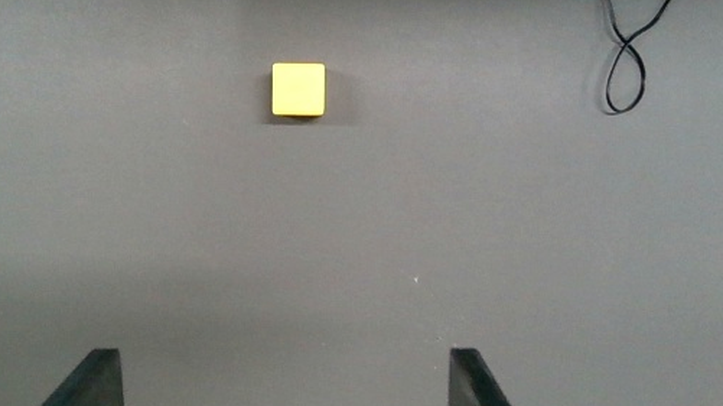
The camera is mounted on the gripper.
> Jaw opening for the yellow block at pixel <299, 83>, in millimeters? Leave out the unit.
49
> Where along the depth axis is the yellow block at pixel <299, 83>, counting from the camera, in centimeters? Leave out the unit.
54.8
